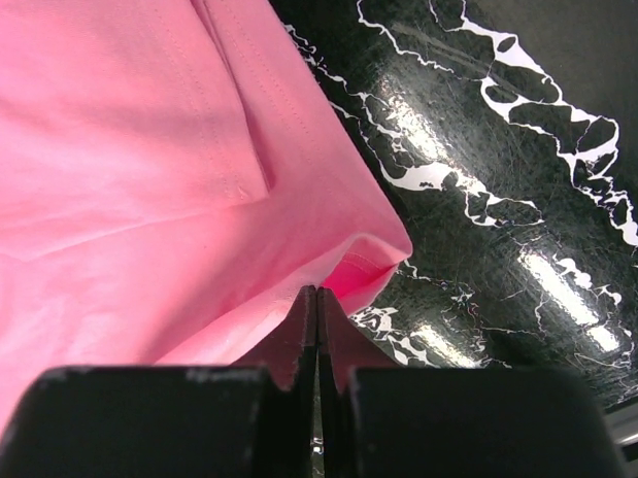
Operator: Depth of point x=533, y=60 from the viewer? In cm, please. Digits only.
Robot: 16.7
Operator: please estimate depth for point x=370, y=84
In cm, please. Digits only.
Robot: 17.6
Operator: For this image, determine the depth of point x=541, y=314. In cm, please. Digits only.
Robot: 23.9
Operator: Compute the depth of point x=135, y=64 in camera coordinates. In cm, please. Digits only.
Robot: 17.0
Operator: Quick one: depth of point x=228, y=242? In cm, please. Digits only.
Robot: 21.7
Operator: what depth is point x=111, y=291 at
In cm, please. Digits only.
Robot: 24.0
